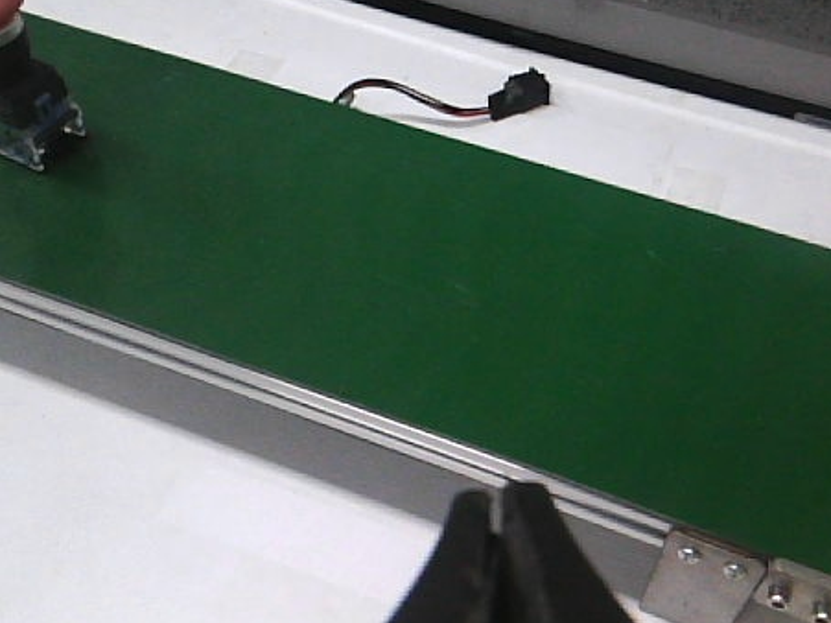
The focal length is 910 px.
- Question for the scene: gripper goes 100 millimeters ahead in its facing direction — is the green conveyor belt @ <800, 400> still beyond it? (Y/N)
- Y
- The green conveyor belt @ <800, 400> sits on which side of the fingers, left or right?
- I'd say right.
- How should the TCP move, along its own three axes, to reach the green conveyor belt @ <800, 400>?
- Go 110 millimeters right, 80 millimeters down and 210 millimeters forward.
